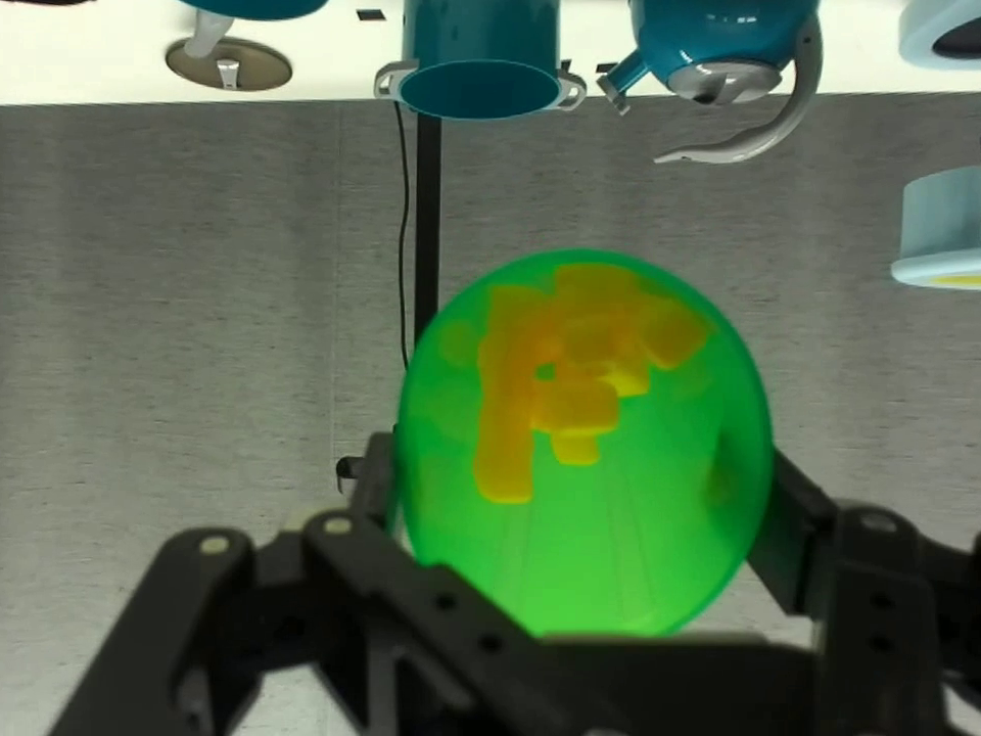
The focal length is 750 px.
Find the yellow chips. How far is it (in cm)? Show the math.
Position in the image: (509, 428)
Opposite edges: (476, 451), (635, 277)
Span in pixels = √((635 - 476)² + (451 - 277)²) = 236 px
True span ≈ 4.8 cm
Depth = focal length × true span / span in pixels = 750 × 4.8 / 236 = 15.3 cm
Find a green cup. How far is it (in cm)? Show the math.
Position in the image: (625, 553)
Opposite edges: (396, 442), (773, 442)
Span in pixels = 773 - 396 = 377 px
True span ≈ 7.3 cm
Depth = focal length × true span / span in pixels = 750 × 7.3 / 377 = 14.5 cm
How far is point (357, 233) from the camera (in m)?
1.07
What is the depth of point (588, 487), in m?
0.15
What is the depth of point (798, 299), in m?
1.05
